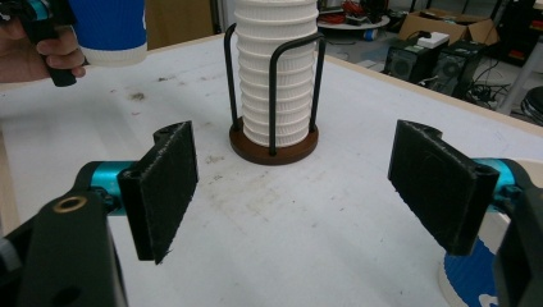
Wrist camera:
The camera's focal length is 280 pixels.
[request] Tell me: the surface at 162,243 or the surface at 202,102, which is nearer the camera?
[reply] the surface at 162,243
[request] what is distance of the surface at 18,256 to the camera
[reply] 6.2 centimeters
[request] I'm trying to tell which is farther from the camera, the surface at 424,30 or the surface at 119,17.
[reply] the surface at 424,30
